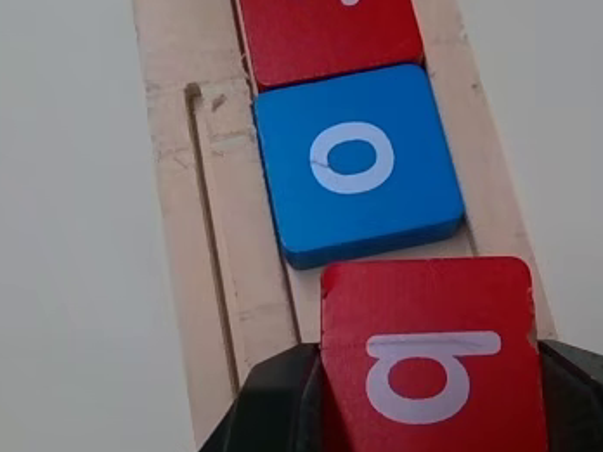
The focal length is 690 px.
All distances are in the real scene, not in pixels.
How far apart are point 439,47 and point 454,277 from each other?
4.8 cm

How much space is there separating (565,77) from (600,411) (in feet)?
0.248

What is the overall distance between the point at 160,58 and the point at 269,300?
1.92 inches

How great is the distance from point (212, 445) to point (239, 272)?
1.69 inches

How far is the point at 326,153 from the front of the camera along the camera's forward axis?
0.112 meters

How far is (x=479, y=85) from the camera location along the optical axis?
0.392ft

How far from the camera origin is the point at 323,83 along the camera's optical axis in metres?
0.116

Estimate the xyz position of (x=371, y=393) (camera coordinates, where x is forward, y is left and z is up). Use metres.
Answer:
(0.089, -0.009, -0.022)

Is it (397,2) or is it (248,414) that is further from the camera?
(397,2)

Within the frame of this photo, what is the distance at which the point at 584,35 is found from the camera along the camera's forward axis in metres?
0.129

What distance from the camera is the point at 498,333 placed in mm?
90

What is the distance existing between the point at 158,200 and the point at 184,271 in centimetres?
1.8

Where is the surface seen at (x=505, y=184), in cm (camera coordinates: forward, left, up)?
(11.3, -3.4, 0.7)

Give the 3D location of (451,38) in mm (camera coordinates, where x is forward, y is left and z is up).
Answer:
(122, -27, 33)

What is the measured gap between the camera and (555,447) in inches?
3.39

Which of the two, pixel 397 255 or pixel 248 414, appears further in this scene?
pixel 397 255

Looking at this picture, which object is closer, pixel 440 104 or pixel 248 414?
pixel 248 414

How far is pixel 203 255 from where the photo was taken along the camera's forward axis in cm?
11.2

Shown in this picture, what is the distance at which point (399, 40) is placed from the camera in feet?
0.388

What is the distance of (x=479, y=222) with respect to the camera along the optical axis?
110 mm

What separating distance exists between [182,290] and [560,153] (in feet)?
0.231
